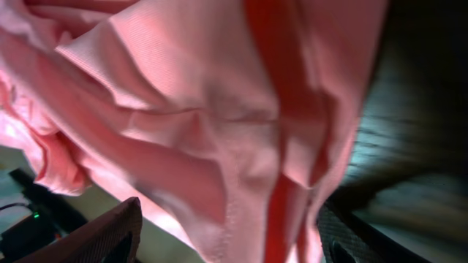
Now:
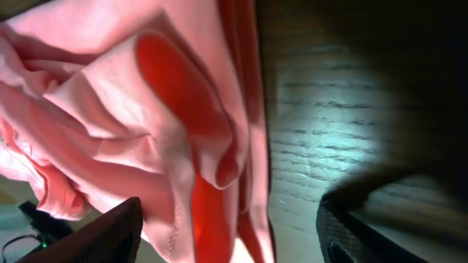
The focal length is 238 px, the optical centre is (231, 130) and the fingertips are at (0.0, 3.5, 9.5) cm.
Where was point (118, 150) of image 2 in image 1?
[154, 126]
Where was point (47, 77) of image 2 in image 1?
[57, 27]
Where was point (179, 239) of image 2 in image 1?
[234, 244]
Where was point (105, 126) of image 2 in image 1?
[138, 94]
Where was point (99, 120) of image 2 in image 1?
[130, 85]
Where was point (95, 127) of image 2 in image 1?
[124, 94]
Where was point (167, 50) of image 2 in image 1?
out of view
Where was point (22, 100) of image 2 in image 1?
[27, 53]
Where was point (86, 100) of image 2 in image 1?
[114, 59]
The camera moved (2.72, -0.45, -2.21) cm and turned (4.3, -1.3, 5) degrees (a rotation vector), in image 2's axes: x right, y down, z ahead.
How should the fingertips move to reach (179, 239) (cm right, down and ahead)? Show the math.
Match in image 1: (234, 244)
Lens distortion: small
With the camera's turn undone = (234, 244) rotated by (-4.3, 1.3, -5) degrees = (251, 266)
Parallax in x = 251 - 179 = 72 px
Pixels from centre = 251 - 231 = 20 px
Depth = (focal length * move right - pixels from centre * move ahead) / parallax = (238 * 2.72 - 20 * (-2.21)) / 72 = (647.36 - (-44.2)) / 72 = 691.56 / 72 = 9.6 cm
Right of the camera = (x - centre x) * depth / focal length = (179 - 231) * 9.6 / 238 = -2.1 cm
Down from the camera = (y - centre y) * depth / focal length = (239 - 130) * 9.6 / 238 = 4.4 cm
From the fingertips = (right, down, depth) - fingertips = (-2.1, 4.4, 9.6) - (0.0, 3.5, 9.5) = (-2.1, 0.9, 0.1) cm
Would closing now pinch that exact spot? maybe
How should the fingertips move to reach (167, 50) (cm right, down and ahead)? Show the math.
Match in image 1: out of view, so can't triangulate
Depth by eye: about 7.5 cm
Right of the camera = (x - centre x) * depth / focal length = (167 - 231) * 7.5 / 238 = -2.0 cm
Down from the camera = (y - centre y) * depth / focal length = (50 - 130) * 7.5 / 238 = -2.5 cm
From the fingertips = (right, down, depth) - fingertips = (-2.0, -2.5, 7.5) - (0.0, 3.5, 9.5) = (-2.0, -6.0, -2.0) cm
Would closing now pinch that exact spot? no
